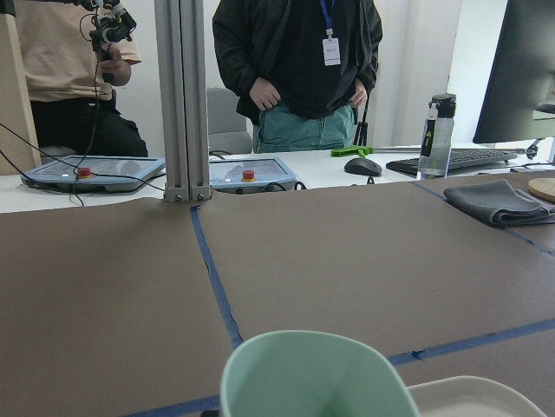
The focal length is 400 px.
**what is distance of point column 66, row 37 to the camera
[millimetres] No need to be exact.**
1463 millimeters.

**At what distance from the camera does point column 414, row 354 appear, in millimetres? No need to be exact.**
315 millimeters.

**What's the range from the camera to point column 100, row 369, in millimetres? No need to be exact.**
292 millimeters.

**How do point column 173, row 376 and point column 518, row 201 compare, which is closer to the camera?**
Point column 173, row 376.

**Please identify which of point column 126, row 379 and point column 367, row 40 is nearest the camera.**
Point column 126, row 379.

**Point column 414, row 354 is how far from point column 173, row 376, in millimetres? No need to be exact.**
184 millimeters.

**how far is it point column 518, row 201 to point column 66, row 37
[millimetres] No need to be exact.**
1546 millimeters.

